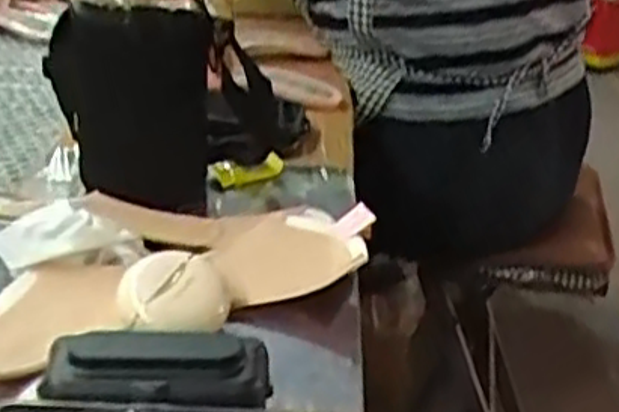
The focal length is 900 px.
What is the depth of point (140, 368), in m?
0.43
